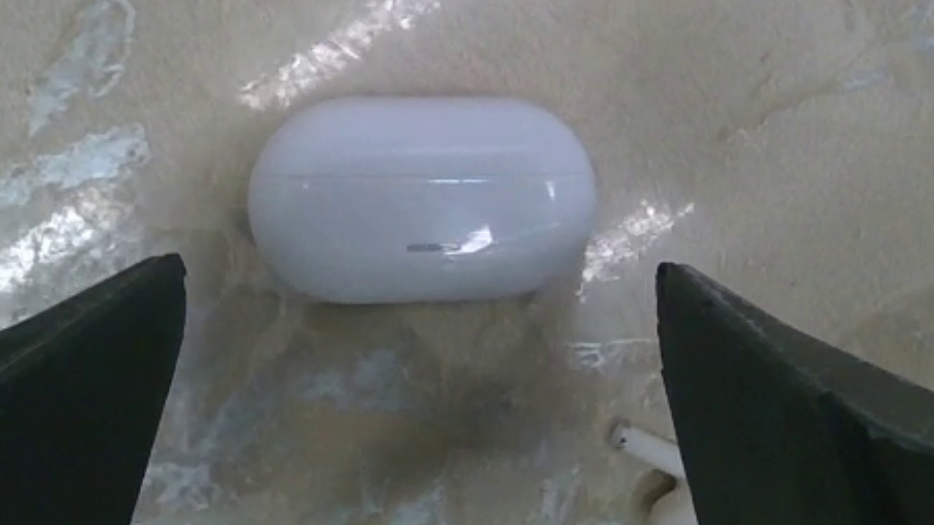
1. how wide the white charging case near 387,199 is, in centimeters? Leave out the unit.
3.8
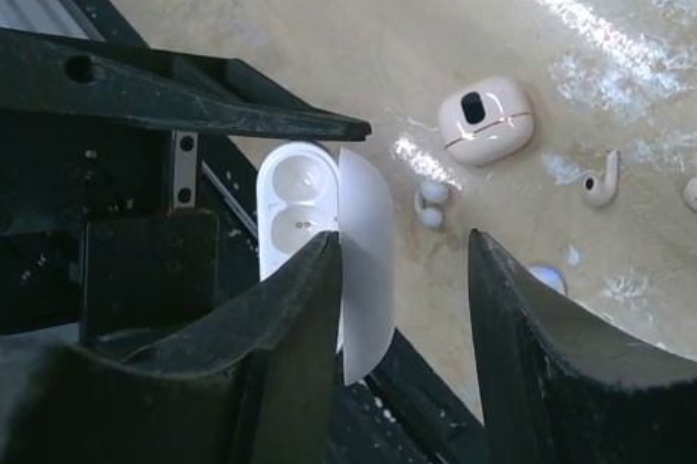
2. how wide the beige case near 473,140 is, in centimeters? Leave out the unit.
5.1
